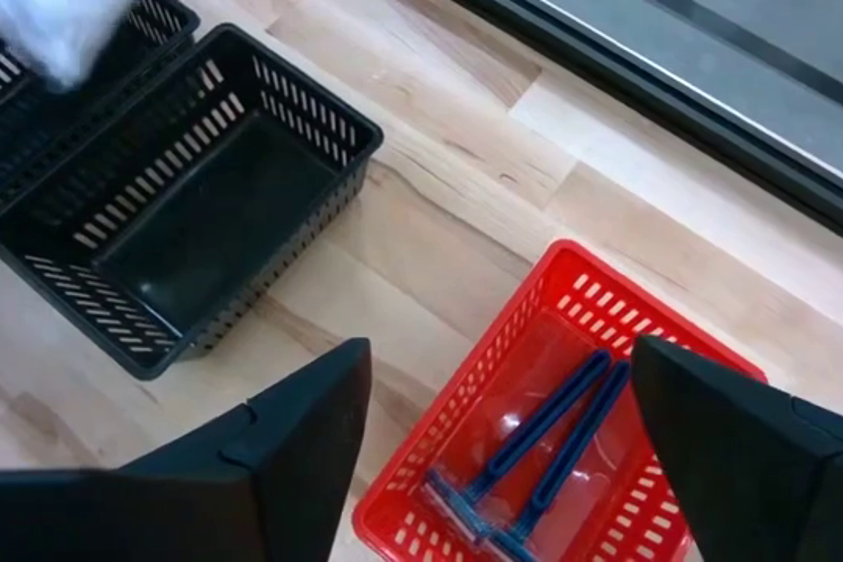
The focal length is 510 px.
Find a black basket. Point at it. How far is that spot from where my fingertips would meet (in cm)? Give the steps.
Where the fingertips would meet: pixel (514, 366), depth ≈ 10.9 cm
Black basket: pixel (152, 236), depth ≈ 28.0 cm
Ahead = object depth - fingertip depth = 28.0 - 10.9 = 17.1 cm
Right of the fingertips ≈ -18.3 cm
Down from the fingertips ≈ -4.2 cm
Straight-line distance = √(ahead² + right² + down²) = √(17.1² + (-18.3)² + (-4.2)²) = 25.4 cm
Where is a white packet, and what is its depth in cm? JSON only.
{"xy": [55, 32], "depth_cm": 25.0}
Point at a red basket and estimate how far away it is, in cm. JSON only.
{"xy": [579, 311], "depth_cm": 26.5}
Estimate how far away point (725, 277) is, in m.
0.292
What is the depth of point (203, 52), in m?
0.263
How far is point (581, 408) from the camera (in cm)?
26.2
